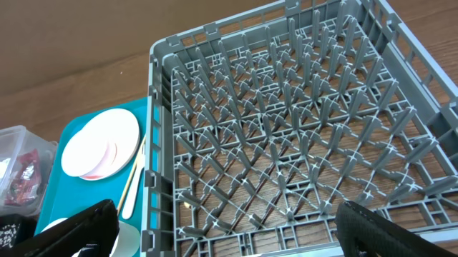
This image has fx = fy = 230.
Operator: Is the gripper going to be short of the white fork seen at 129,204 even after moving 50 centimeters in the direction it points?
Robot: No.
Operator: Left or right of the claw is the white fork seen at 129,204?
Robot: Left.
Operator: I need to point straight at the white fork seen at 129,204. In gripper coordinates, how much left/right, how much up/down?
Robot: 20.1 centimeters to the left, 26.9 centimeters down.
